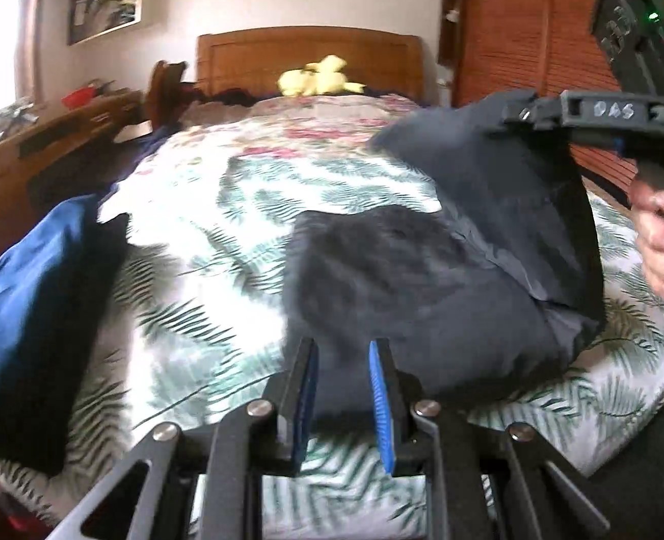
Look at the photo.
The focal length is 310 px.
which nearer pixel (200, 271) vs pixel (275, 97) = pixel (200, 271)
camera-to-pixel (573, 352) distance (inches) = 7.7
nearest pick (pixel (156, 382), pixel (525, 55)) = pixel (156, 382)
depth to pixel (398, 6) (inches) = 60.0
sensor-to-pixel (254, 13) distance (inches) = 56.2
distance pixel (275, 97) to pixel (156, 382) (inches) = 67.8
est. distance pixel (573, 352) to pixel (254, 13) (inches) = 86.4
